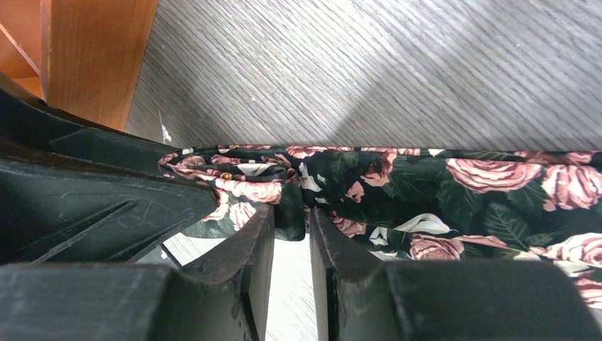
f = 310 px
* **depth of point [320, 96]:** 5.0 inches
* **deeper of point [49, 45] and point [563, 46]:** point [49, 45]
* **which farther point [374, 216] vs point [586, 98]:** point [374, 216]
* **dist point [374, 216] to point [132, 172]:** 4.0 inches
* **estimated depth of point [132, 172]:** 5.1 inches
